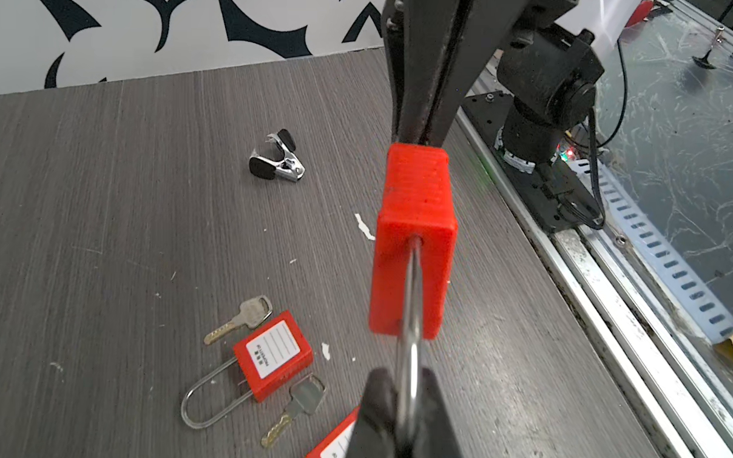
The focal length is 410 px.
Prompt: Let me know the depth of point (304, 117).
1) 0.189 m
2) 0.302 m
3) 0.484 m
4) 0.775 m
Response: 3)

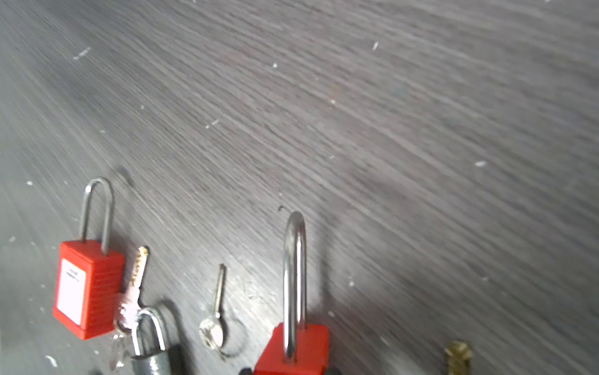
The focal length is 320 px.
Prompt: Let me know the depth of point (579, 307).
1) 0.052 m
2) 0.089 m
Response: 2)

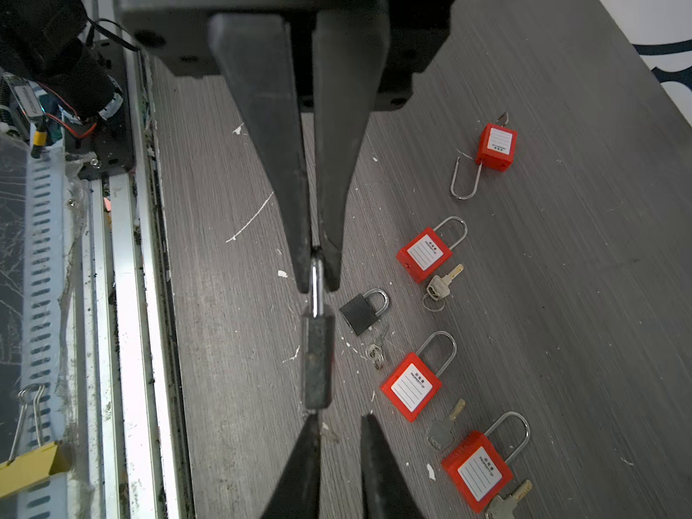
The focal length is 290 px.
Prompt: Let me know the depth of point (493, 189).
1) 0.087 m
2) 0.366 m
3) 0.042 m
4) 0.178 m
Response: 2)

